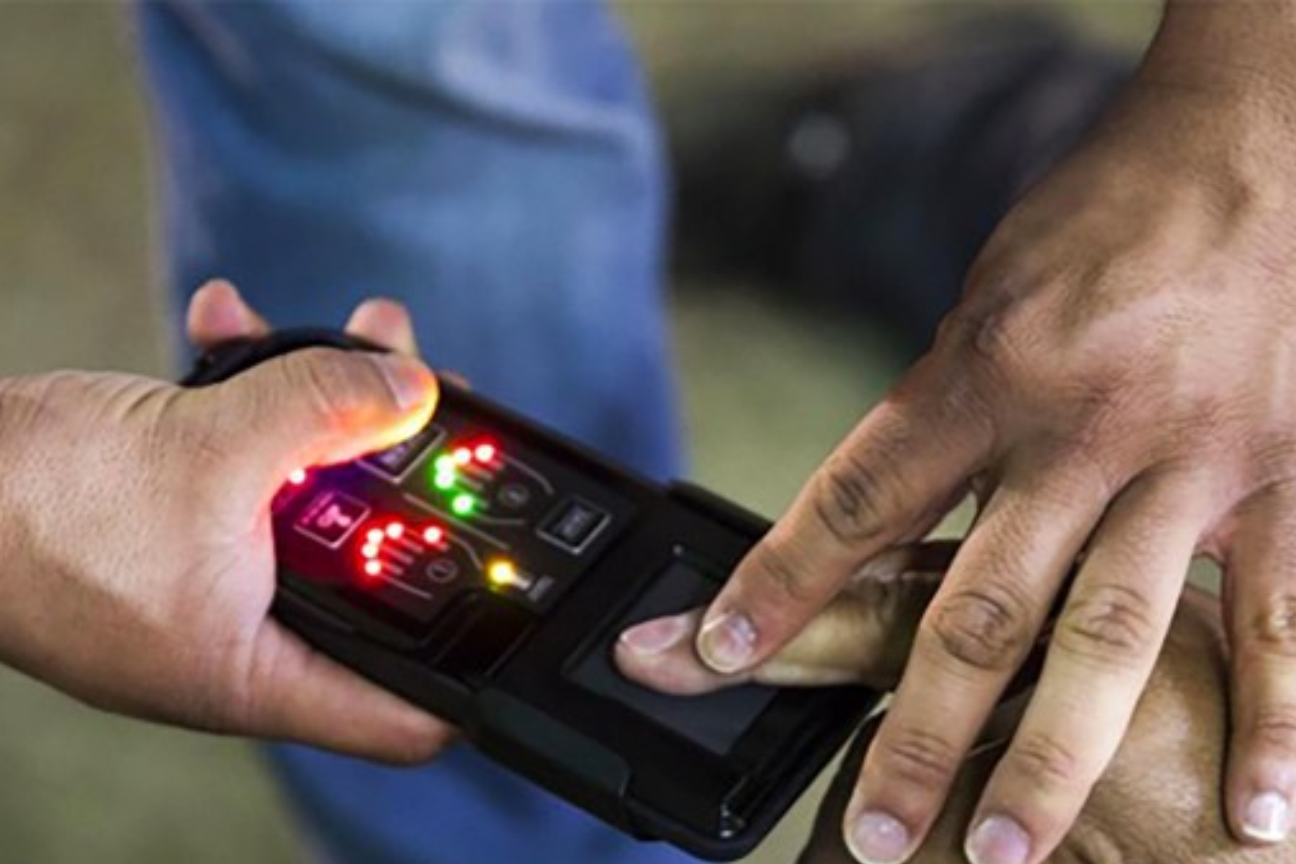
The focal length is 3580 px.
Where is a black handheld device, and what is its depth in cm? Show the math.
Pixel: (543, 612)
Edge pixels: (195, 366), (803, 791)
Size in pixels = √((803 − 195)² + (791 − 366)²) = 742 px
True size ≈ 17.4 cm
Distance from the camera = focal length × true size / size in pixels = 3580 × 17.4 / 742 = 84.0 cm
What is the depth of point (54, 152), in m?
1.469
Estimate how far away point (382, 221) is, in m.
0.947
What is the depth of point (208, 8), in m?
0.900
